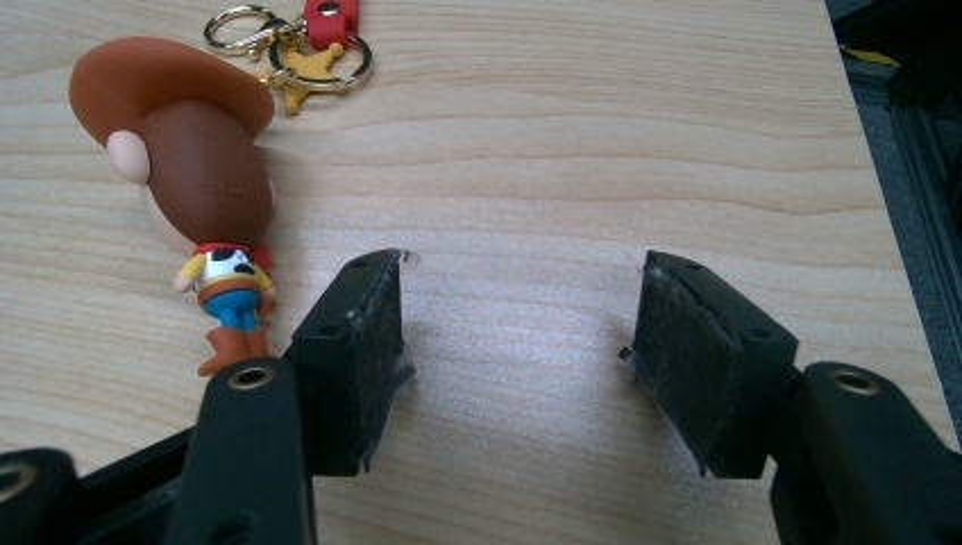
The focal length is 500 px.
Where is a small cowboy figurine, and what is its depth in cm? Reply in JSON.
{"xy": [171, 107], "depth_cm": 10.2}
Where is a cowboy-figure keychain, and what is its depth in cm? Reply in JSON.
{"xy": [323, 30], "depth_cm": 15.4}
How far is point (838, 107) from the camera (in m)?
0.147
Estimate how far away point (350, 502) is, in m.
0.094
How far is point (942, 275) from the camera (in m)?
0.685
